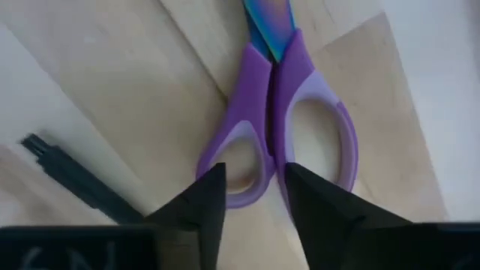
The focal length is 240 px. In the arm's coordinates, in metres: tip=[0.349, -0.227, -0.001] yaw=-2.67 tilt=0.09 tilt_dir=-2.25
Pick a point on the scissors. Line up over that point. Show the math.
Scissors: at (274, 127)
Going straight down, the gripper lands at: (263, 176)
Offset right in the image ~ 0.003 m
Offset up in the image ~ 0.024 m
Image right, in the arm's axes = (cos(yaw), sin(yaw)) = (cos(-2.67), sin(-2.67)) = (-0.891, -0.454)
Image up, in the arm's axes = (-sin(yaw), cos(yaw)) = (0.454, -0.891)
Move = offset right * image right + offset up * image up = 0.003 * (-0.891, -0.454) + 0.024 * (0.454, -0.891) = (0.008, -0.023) m
Goal = tip + move = (0.349, -0.227) + (0.008, -0.023) = (0.357, -0.250) m
Distance to move = sqrt(0.008**2 + (-0.023)**2) = 0.024 m
Lined up already (within 0.02 m)? 0.024 >= 0.02, so no
